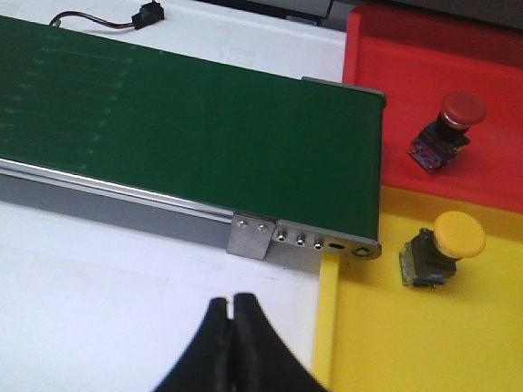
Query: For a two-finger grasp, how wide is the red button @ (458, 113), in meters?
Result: Approximately 0.037 meters.
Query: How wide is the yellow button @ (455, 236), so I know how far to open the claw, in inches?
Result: Approximately 1.5 inches.
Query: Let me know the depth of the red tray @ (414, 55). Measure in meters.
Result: Approximately 0.541 meters.
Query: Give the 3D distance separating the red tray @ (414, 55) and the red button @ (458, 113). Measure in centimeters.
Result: Approximately 18.3 centimeters.
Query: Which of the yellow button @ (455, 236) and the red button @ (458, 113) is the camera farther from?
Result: The red button.
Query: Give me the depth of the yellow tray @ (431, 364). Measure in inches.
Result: Approximately 14.1 inches.
